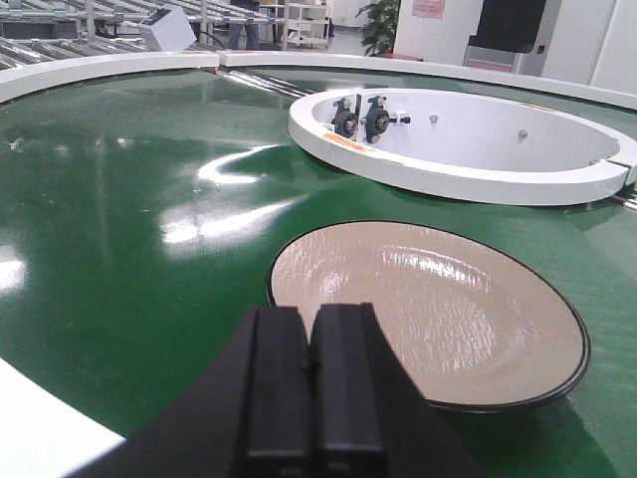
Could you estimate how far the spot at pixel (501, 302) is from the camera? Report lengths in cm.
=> About 37.6 cm from the camera.
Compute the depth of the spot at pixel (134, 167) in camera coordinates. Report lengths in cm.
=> Close to 63.9 cm.
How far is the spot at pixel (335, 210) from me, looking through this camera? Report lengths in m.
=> Maybe 0.576 m.
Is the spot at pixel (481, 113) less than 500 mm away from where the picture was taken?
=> No.
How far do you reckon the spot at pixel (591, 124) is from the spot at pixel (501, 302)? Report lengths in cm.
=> roughly 75.0 cm
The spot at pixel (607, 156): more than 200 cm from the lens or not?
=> No.
